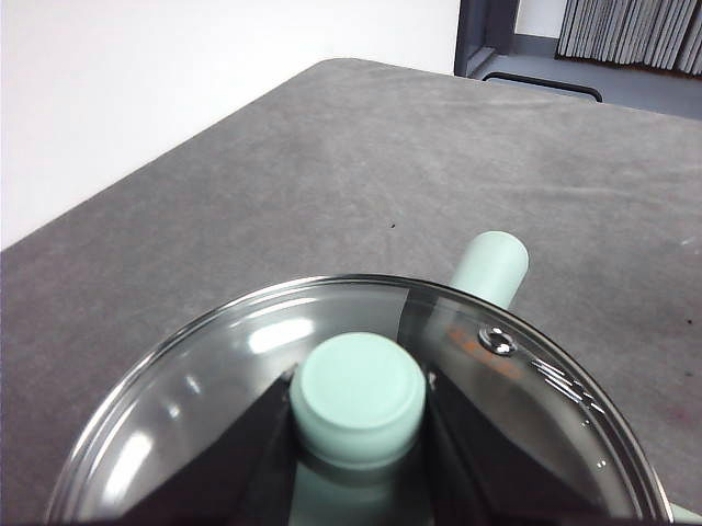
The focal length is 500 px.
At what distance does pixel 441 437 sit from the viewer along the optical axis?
0.094 m

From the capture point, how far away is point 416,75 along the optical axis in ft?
2.425

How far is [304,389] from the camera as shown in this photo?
107 millimetres

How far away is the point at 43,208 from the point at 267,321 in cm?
38.8

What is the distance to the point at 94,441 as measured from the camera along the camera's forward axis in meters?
0.141

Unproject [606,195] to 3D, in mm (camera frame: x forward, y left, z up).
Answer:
(494, -243, 67)

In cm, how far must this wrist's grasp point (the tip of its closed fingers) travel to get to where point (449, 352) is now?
6.4

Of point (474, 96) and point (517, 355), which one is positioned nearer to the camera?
point (517, 355)

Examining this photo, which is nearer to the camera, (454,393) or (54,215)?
(454,393)

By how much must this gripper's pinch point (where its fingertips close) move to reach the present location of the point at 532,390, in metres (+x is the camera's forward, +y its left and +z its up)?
(0.038, -0.055, -0.011)

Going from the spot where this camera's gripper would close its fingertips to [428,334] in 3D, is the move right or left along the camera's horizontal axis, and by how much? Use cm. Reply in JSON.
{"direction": "right", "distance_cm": 2.5}

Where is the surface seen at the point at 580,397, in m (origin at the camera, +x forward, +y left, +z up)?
(0.155, -0.068, -0.041)

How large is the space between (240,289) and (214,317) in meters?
0.228

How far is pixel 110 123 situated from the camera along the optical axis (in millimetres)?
498

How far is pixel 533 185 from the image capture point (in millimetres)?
510

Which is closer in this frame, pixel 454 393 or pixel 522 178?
pixel 454 393

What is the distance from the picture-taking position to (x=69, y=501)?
13.0cm

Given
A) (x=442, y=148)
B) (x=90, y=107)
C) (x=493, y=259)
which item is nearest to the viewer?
(x=493, y=259)

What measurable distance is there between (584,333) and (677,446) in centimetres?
9.2

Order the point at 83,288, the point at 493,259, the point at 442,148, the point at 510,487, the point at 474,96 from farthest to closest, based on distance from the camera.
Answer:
the point at 474,96, the point at 442,148, the point at 83,288, the point at 493,259, the point at 510,487

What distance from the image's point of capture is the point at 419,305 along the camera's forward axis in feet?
0.630

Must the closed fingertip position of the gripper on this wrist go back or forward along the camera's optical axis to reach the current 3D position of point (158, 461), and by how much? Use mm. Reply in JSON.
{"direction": "forward", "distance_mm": 23}

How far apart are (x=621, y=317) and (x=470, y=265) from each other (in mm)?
197

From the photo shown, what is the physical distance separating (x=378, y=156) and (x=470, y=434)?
497mm

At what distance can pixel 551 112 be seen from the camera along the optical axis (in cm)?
64.1

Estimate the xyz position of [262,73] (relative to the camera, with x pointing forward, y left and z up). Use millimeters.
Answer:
(675, 130, 256)

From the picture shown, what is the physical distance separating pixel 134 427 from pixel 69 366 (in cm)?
23.5
